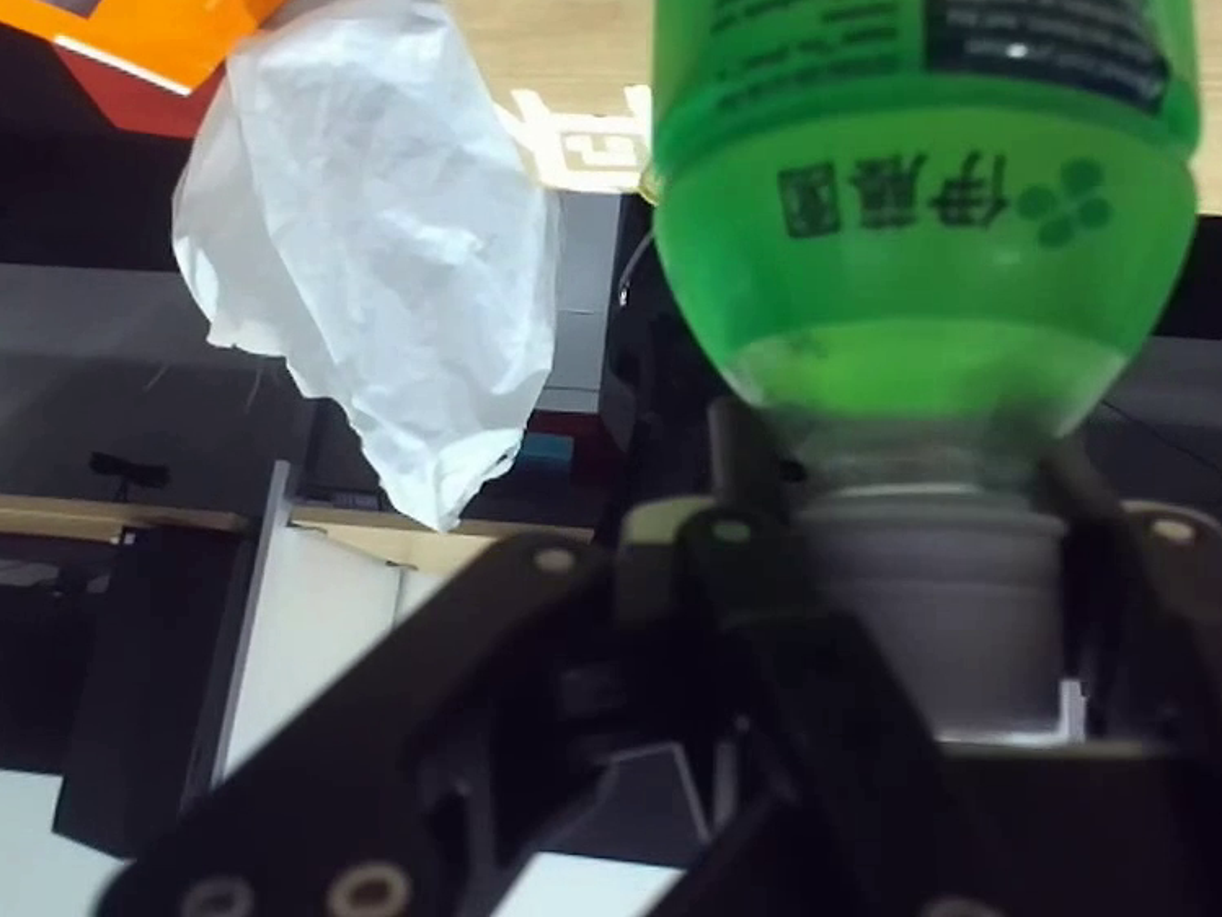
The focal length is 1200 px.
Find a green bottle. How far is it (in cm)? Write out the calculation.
Position in the image: (929, 115)
Edge pixels: (656, 112), (1198, 112)
Span in the image = 1198 - 656 = 542 px
Real span ≈ 6.8 cm
Depth = focal length × real span / span in the image = 1200 × 6.8 / 542 = 15.1 cm
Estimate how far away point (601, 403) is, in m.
2.242
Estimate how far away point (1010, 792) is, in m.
0.091
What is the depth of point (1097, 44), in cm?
14.1
